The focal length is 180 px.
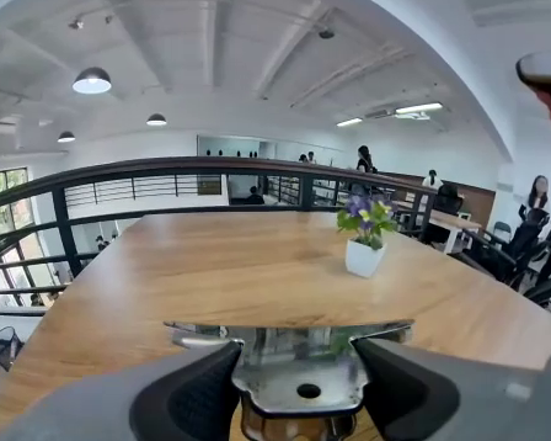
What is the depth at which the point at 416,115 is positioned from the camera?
3.640 m

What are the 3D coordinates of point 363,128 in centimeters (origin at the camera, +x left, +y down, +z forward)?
(-301.4, -336.2, 594.0)

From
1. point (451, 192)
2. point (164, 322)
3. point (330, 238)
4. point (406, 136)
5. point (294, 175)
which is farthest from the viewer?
point (406, 136)

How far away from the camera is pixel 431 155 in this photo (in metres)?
4.213

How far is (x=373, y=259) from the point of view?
315 millimetres

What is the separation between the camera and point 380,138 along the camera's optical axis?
5.517m

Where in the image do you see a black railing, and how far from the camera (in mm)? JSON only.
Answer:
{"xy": [151, 175], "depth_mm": 785}

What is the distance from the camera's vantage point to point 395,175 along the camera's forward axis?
17.133 ft

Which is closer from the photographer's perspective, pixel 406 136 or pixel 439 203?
pixel 439 203

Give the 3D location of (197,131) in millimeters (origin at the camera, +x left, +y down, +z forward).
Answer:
(2658, -3061, 5989)

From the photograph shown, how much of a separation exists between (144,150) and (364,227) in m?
7.495

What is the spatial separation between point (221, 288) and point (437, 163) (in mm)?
6219

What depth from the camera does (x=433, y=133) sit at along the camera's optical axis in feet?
13.368

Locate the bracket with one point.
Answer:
(297, 391)

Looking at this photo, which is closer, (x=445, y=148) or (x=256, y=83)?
(x=445, y=148)

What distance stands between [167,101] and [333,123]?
5.508 metres

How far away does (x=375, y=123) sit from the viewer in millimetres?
5575

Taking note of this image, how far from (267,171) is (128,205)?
7.109 m

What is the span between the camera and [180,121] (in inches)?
221.15
